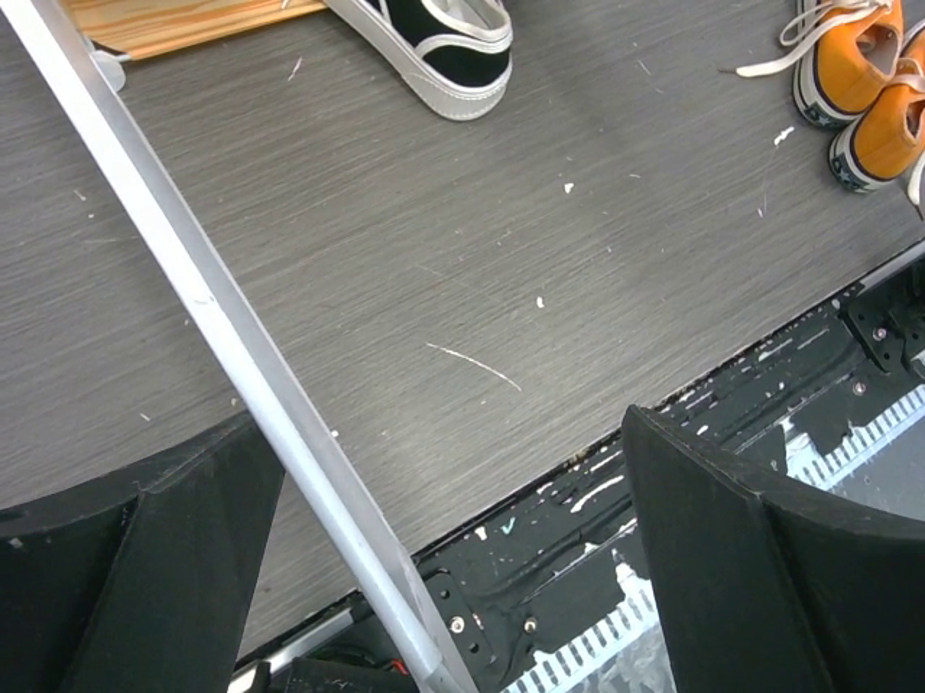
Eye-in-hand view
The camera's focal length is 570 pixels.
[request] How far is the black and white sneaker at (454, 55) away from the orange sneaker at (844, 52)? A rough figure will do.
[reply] About 0.37 meters.
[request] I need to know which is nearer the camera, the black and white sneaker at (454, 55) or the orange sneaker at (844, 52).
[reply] Closer: the black and white sneaker
